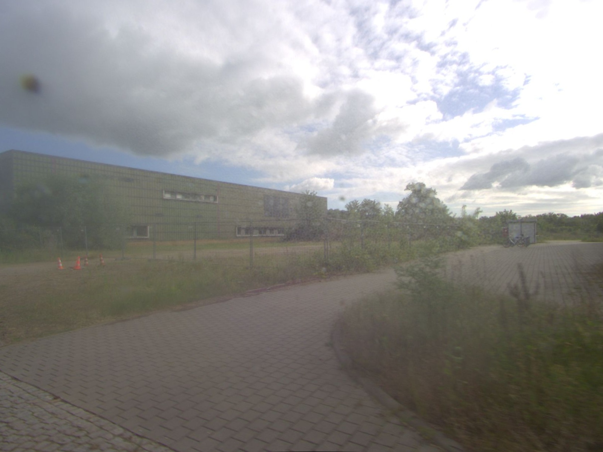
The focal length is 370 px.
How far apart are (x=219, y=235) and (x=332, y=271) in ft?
176

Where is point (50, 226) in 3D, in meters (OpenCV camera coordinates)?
(-21.32, 0.08, 32.08)

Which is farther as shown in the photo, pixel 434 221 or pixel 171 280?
pixel 434 221

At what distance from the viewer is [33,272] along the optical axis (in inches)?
606

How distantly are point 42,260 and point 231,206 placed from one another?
44.9 metres

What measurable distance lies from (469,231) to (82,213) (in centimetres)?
3172

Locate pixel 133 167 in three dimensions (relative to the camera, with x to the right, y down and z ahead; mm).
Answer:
(-22817, -7729, 51377)

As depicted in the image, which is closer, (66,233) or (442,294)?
(442,294)

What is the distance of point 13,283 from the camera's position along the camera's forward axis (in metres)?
11.9

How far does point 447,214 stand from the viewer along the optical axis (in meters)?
76.8

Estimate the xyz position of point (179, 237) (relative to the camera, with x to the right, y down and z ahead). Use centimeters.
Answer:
(-1872, 172, 5754)

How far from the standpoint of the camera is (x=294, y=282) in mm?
11066

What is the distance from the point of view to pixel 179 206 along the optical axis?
189ft

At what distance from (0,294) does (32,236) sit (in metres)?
21.5

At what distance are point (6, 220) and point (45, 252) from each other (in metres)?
7.94

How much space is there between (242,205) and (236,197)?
7.14ft

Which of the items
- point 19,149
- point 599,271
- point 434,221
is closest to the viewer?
point 599,271

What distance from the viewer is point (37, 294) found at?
9.83 meters

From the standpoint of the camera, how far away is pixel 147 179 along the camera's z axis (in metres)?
53.3

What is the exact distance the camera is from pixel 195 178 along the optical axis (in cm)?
6018

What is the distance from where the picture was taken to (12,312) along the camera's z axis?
7524mm

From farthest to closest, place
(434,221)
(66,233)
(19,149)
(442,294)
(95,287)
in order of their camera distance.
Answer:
(434,221) → (19,149) → (66,233) → (95,287) → (442,294)

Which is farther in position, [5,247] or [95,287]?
[5,247]
